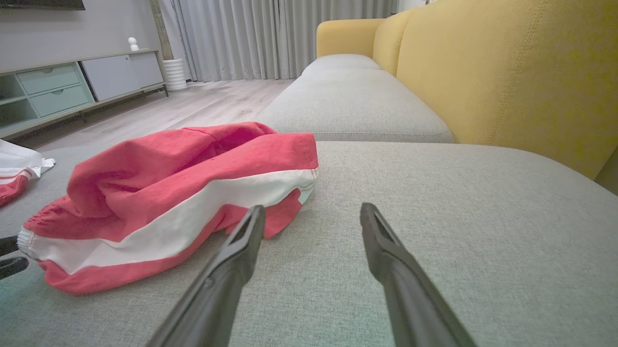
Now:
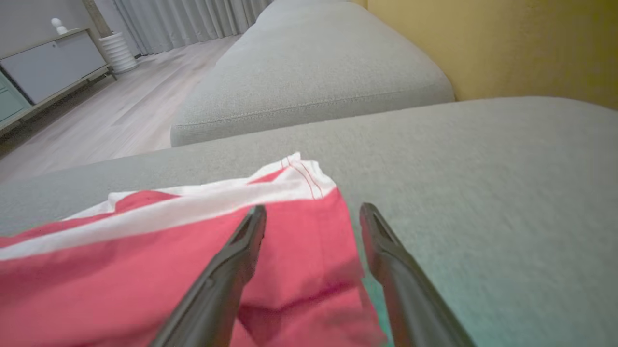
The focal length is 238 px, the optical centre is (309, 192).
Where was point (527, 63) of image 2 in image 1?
[505, 128]
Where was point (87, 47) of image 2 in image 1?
[152, 65]
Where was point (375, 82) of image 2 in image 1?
[399, 126]
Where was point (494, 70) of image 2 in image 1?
[483, 130]
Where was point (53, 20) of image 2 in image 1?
[130, 38]
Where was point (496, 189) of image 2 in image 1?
[463, 176]
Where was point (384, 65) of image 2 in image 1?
[406, 116]
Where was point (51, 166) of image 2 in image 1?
hidden
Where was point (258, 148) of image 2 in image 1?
[327, 145]
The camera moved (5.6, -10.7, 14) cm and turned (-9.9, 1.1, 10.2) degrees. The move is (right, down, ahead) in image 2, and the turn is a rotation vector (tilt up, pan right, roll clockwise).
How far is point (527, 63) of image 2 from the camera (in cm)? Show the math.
Match in image 1: (505, 128)
Lens distortion: too large to triangulate
Depth by eye ≈ 32.7 cm
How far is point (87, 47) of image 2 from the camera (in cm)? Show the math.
Match in image 1: (152, 65)
Lens distortion: too large to triangulate
Depth by eye ≈ 204.8 cm
